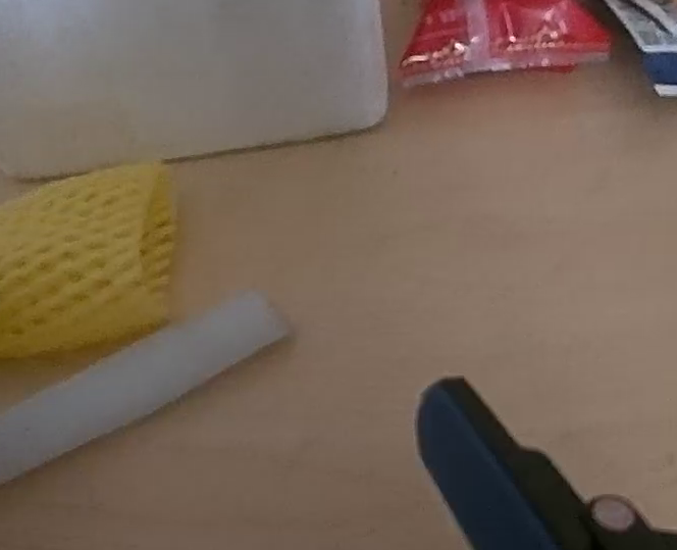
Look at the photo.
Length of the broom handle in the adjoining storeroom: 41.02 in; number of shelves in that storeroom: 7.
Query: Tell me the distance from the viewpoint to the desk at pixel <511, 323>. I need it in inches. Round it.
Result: 7
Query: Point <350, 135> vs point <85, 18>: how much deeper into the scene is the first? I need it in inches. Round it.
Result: 2
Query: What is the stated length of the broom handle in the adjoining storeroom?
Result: 41.02 in
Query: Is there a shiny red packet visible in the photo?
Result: Yes, a shiny red packet is visible near the top of the photo.
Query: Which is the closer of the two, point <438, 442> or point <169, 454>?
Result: point <438, 442>
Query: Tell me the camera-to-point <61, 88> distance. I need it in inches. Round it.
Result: 8
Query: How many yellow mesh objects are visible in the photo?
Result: There is one yellow mesh object visible.
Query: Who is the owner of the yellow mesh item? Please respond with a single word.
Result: Unknown
